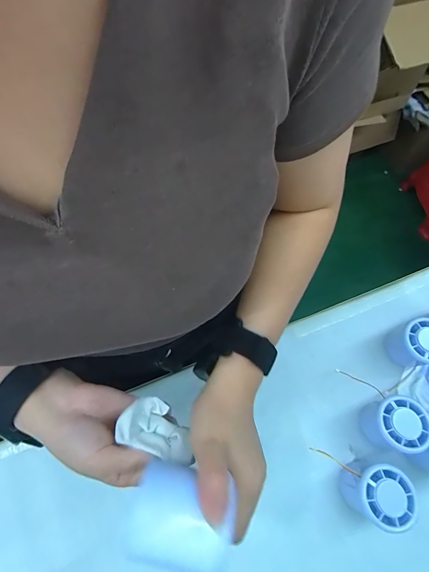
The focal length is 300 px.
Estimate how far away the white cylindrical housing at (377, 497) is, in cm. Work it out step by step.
Edge pixels: (340, 469), (414, 521)
Actual size ~ 9.6 cm
Apparent size = sqrt((414 - 340)**2 + (521 - 469)**2) = 90 px
Distance from the camera = focal length * actual size / apparent size = 300 * 9.6 / 90 = 32.0 cm
